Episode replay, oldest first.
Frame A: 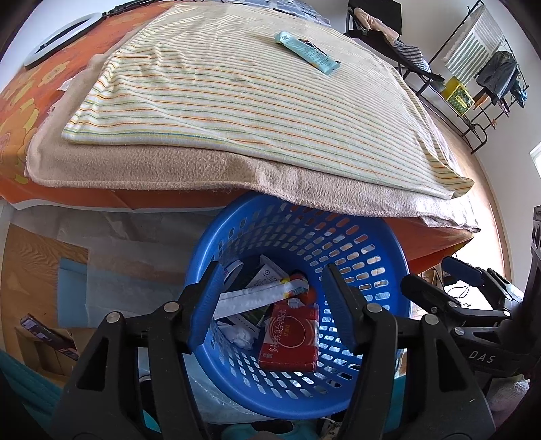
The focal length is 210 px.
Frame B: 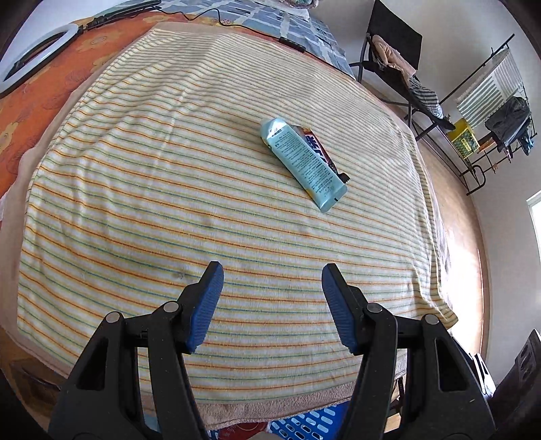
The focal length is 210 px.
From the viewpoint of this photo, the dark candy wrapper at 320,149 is 204mm away.
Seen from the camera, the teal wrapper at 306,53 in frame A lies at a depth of 221mm.
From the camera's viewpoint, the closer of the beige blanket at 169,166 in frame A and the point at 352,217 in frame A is the beige blanket at 169,166 in frame A.
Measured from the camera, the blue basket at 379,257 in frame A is 247mm away.
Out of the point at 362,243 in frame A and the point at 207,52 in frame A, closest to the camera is the point at 207,52 in frame A.
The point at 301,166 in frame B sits 188mm from the camera.
